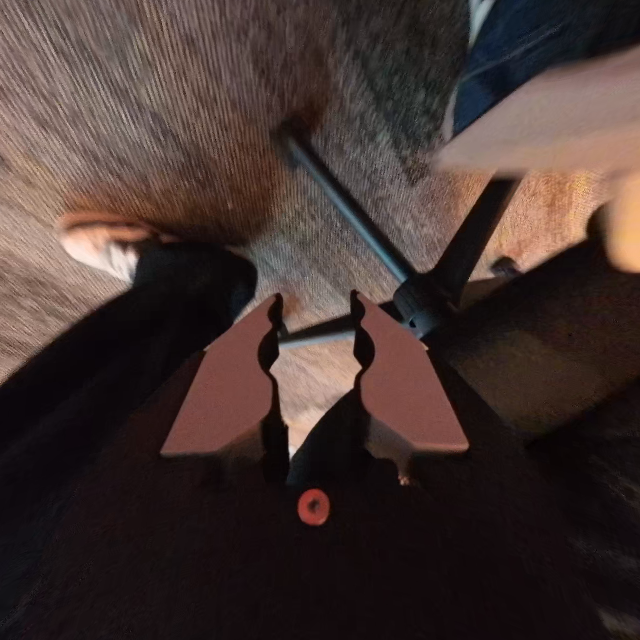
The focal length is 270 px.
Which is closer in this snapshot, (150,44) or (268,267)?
(150,44)

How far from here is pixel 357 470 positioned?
0.698 ft

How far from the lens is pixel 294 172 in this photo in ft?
1.488

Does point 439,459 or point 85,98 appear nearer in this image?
point 439,459

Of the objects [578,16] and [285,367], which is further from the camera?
[285,367]

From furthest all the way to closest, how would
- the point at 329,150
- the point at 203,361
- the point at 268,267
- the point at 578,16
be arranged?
the point at 268,267 → the point at 329,150 → the point at 578,16 → the point at 203,361

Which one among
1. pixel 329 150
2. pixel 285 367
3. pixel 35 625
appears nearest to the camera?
pixel 35 625

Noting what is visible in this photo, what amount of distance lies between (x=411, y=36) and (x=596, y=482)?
534mm

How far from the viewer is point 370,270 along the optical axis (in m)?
0.643

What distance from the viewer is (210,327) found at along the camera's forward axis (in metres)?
0.355

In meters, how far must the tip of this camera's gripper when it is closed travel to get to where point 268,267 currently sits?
0.441

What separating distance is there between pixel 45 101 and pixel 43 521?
45.1 centimetres

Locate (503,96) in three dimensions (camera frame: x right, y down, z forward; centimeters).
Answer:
(20.2, -24.5, 29.4)

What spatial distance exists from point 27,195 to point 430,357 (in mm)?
575

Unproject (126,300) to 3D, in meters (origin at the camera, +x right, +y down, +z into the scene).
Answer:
(-0.219, -0.022, 0.304)

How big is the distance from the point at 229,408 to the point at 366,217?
1.205 ft

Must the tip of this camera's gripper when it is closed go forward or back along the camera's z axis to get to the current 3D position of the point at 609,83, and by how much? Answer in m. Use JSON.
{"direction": "back", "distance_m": 0.096}

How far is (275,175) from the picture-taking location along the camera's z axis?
0.448 metres

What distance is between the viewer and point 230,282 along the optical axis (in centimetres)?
40.2

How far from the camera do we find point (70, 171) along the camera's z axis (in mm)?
378

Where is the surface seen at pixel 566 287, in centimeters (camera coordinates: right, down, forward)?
(16.8, -2.2, 18.3)

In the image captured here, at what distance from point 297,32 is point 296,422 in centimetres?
108.5

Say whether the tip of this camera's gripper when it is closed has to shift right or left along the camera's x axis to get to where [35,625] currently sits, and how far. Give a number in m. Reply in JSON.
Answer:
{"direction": "left", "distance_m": 0.042}

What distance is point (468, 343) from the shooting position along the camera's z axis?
0.668 feet

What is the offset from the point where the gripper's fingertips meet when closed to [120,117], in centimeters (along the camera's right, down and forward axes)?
(-26.2, -25.2, 20.0)

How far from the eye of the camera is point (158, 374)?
0.277 metres

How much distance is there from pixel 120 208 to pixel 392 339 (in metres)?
0.507
